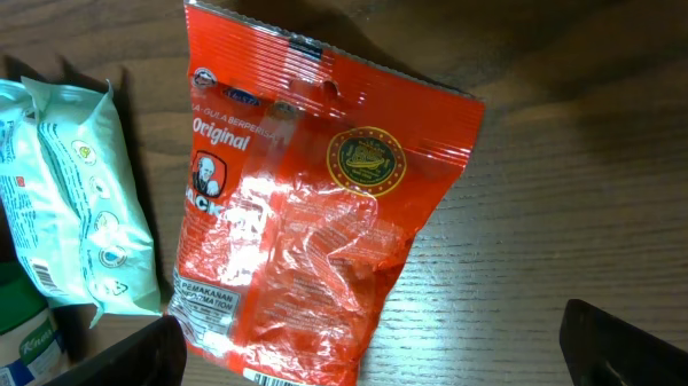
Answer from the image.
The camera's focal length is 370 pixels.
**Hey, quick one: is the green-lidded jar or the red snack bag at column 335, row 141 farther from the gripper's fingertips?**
the green-lidded jar

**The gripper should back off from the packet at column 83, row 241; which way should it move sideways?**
right

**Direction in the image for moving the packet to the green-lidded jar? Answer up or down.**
down

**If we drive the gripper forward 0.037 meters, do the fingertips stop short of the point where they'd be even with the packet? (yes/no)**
yes

